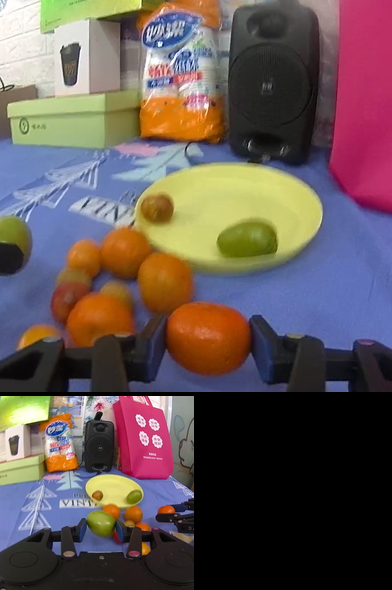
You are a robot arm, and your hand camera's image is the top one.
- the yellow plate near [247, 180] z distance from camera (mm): 383
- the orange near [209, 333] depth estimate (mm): 121
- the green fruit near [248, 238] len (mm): 48
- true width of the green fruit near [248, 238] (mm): 29
